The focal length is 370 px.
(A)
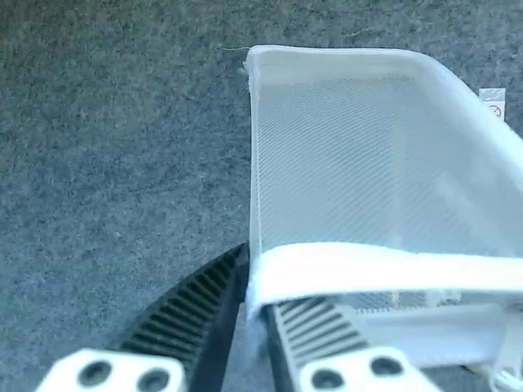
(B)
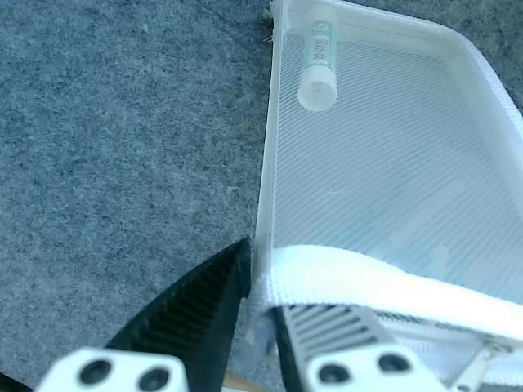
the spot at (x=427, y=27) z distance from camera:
23.3cm.
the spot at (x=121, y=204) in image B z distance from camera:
26.2cm.
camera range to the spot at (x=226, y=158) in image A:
29.1cm.
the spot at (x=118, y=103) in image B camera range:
25.2cm.
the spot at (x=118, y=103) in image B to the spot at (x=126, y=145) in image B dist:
2.8cm.
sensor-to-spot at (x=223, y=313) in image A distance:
10.2cm.
